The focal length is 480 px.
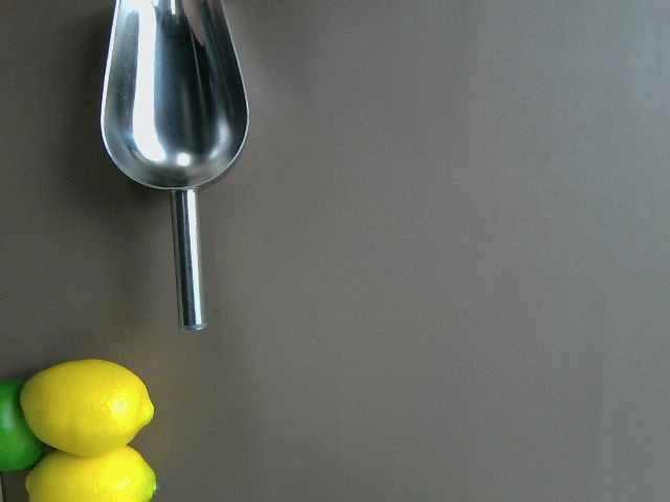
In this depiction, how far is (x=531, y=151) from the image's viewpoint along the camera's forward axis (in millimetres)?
374

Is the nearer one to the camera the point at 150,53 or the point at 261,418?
the point at 150,53

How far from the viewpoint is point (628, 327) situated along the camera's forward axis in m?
0.40

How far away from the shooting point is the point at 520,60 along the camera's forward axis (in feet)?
1.19

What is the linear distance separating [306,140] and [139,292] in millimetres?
175

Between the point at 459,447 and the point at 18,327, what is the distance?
36.8 cm

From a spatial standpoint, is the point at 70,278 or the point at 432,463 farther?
the point at 432,463

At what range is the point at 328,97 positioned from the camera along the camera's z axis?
0.36 meters

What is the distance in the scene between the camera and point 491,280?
0.39m

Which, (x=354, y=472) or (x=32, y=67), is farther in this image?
(x=354, y=472)

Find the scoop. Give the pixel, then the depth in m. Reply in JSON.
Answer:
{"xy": [176, 94], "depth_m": 0.345}

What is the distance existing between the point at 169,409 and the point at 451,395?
23.1cm

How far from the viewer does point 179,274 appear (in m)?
0.32

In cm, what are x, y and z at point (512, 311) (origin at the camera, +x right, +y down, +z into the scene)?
(14.3, 5.0, 39.3)

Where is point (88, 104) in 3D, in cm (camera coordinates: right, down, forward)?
(-18.2, -10.7, 35.5)

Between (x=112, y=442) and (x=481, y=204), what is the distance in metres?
0.32

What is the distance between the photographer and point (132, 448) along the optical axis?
0.39 m

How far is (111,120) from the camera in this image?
32.5cm
